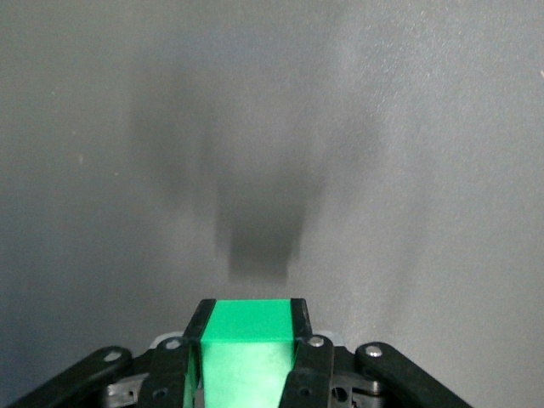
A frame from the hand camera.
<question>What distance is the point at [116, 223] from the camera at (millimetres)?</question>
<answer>About 205 mm.</answer>
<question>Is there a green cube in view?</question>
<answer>Yes.</answer>
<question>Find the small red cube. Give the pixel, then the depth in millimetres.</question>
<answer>I don't see any small red cube in this image.</answer>
